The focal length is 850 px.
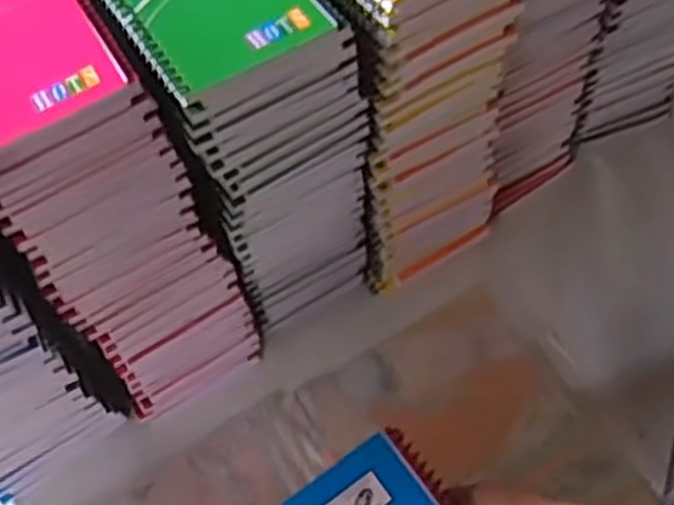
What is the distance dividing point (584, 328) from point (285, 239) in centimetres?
22.3

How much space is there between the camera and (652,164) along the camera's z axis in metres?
0.665

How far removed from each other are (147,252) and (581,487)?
0.966ft

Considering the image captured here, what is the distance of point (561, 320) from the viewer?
0.590m

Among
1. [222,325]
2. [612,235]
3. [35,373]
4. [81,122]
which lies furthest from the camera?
[612,235]

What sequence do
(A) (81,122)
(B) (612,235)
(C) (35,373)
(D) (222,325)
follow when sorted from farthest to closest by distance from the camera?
(B) (612,235)
(D) (222,325)
(C) (35,373)
(A) (81,122)

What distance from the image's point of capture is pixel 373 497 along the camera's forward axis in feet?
1.496

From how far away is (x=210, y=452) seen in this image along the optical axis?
54.1 centimetres

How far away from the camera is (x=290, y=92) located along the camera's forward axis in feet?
1.362

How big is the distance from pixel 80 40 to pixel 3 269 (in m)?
0.117

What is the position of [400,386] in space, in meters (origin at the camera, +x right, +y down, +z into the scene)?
(0.047, 0.098, 0.614)

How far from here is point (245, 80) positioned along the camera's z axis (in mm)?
397

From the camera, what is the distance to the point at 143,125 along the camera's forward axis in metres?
0.397

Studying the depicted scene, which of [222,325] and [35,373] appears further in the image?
[222,325]

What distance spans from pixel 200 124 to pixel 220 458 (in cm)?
23.9

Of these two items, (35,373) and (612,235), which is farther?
(612,235)

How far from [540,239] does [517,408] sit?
0.130 metres

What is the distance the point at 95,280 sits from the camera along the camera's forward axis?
0.455 m

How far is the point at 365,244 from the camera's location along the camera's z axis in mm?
580

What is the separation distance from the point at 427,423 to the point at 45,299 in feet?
0.938

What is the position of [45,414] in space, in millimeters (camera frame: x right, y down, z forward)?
(-168, 94, 490)

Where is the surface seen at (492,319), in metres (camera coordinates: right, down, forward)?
(0.110, 0.047, 0.597)

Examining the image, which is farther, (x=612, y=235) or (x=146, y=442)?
(x=612, y=235)
